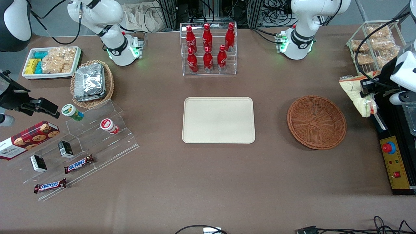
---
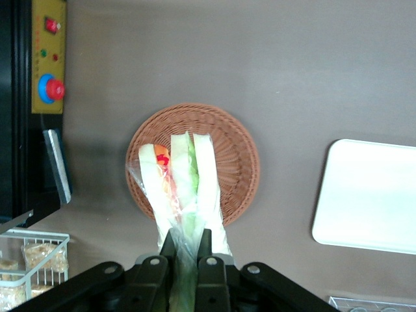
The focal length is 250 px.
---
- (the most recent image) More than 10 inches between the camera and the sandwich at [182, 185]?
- no
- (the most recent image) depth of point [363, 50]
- It's 21.3 inches away.
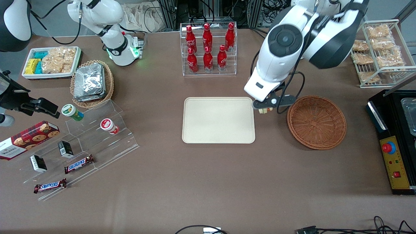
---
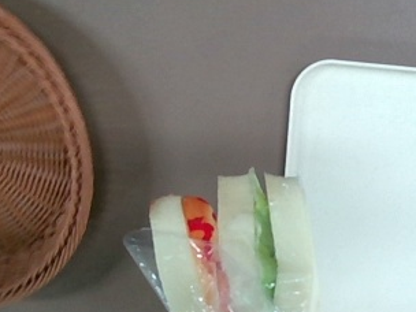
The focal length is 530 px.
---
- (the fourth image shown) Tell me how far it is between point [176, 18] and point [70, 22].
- Best guess: 3.8 inches.
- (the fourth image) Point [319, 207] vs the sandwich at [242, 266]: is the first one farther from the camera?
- yes
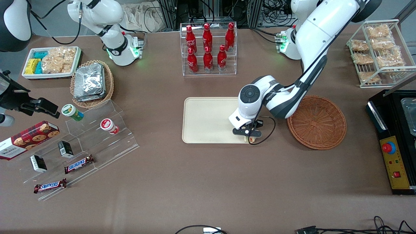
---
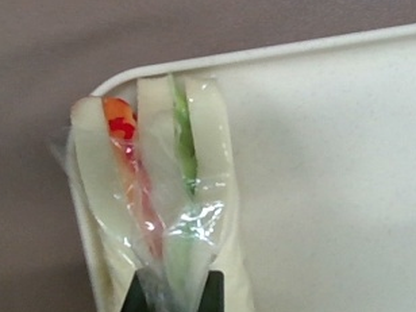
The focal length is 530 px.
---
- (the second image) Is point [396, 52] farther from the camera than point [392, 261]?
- no
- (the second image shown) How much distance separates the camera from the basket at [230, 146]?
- About 22.6 inches from the camera.
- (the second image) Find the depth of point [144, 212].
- 22.7 inches.
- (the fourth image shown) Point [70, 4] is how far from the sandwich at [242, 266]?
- ~16.0 inches
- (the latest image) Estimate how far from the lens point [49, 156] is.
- I'd say 8.2 inches.
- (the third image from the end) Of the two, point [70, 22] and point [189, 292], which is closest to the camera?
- Point [189, 292], I think.
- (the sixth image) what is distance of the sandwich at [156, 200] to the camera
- That's 6.6 inches.
